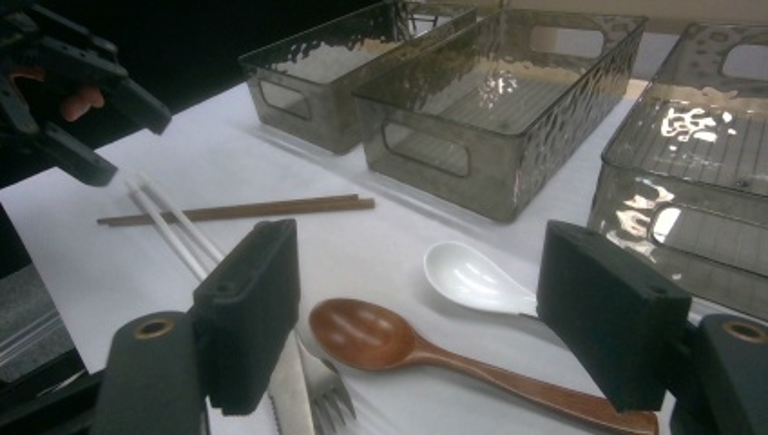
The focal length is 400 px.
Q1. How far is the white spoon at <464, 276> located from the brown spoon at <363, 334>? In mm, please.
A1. Around 75 mm, point to point.

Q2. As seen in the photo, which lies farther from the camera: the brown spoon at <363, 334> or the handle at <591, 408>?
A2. The brown spoon, it's more distant.

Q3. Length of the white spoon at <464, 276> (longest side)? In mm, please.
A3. Roughly 69 mm.

